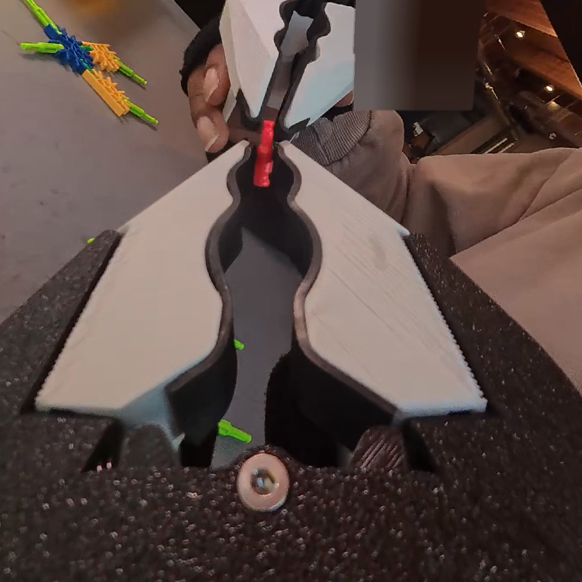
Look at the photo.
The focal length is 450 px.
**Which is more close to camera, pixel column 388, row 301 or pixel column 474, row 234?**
pixel column 388, row 301

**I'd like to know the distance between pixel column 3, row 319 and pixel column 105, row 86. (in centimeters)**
about 19.8 cm

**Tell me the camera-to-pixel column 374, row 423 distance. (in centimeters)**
about 7.2 cm

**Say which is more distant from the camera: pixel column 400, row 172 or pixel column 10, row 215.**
pixel column 400, row 172

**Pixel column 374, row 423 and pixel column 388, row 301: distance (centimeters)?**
about 2.1 cm

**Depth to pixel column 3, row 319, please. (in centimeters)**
about 16.4 cm

